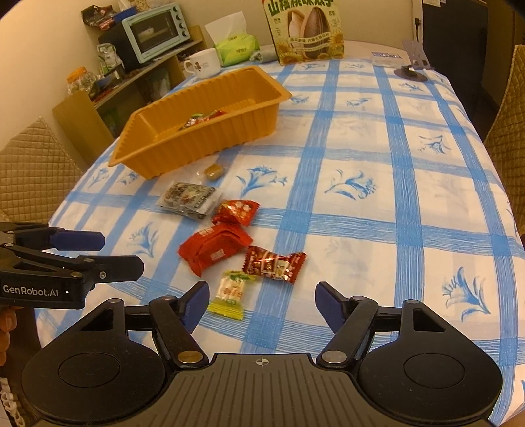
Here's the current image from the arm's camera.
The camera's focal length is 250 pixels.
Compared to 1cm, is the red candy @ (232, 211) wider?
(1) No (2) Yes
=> 2
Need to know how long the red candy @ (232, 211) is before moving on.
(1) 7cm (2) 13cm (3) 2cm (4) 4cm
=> 4
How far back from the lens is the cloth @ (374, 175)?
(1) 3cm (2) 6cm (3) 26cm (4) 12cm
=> 3
